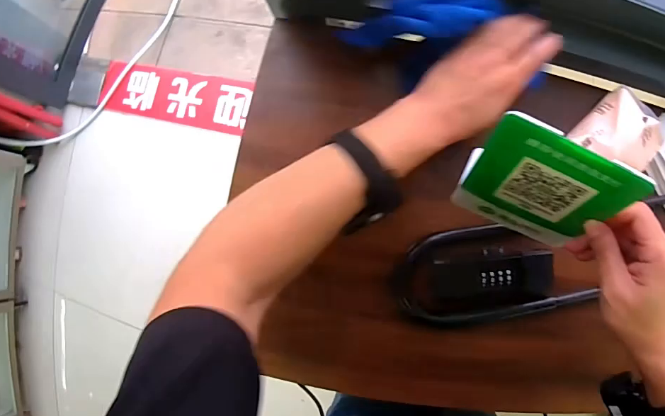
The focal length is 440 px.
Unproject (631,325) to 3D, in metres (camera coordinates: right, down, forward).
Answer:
(0.210, 0.091, 0.252)

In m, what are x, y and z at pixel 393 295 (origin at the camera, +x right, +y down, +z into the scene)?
(0.060, 0.089, 0.434)

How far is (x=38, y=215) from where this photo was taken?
137.2 cm

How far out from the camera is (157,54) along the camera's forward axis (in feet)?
4.865

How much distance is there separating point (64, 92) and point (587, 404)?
1.774 metres

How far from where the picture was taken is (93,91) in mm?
1396

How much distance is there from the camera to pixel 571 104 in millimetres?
419

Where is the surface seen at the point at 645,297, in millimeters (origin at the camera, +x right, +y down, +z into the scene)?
(214, 69, 243)

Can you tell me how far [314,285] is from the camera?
436mm

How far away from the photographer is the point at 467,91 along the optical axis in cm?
36.8

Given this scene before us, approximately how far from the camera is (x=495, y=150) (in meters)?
0.279

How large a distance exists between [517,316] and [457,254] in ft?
0.317

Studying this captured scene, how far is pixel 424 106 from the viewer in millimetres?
372

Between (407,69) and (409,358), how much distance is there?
0.315 meters

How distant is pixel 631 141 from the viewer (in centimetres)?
35.5
